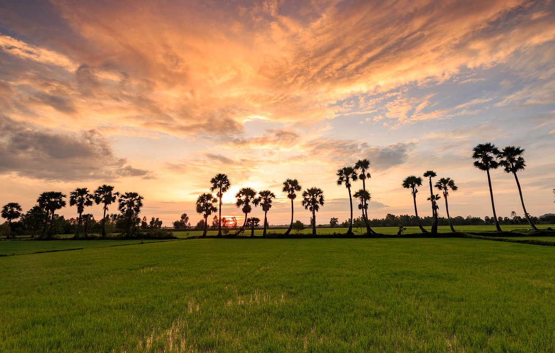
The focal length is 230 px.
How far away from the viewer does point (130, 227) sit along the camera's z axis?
78.9 m

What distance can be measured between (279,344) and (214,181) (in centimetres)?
7342

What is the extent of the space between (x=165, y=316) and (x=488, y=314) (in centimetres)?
1047

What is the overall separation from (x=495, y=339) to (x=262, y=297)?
7.34 metres

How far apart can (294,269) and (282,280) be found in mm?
3893

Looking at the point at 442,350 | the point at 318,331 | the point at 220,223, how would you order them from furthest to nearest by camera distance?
the point at 220,223
the point at 318,331
the point at 442,350

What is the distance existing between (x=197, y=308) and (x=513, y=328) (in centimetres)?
976

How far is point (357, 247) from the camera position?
33938 mm

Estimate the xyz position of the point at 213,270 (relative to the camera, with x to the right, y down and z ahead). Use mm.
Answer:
(-4594, 6743, 16641)

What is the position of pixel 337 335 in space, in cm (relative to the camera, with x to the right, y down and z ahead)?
(158, 422, 614)

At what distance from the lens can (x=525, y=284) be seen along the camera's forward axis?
1105 centimetres

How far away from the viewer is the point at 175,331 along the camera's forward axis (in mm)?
6645

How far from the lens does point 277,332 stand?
6.43m

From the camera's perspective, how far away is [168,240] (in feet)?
214

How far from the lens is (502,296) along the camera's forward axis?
9297 millimetres

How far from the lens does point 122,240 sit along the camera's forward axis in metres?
65.1

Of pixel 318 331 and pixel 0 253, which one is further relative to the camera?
pixel 0 253

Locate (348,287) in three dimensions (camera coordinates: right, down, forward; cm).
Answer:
(339, 529, 1106)

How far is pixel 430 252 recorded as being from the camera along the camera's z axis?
25375 mm

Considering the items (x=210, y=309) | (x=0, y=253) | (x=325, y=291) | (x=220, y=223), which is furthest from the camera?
(x=220, y=223)

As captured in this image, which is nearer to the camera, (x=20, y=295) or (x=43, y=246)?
(x=20, y=295)

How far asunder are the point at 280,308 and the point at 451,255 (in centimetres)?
2227

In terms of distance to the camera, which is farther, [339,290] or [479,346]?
[339,290]
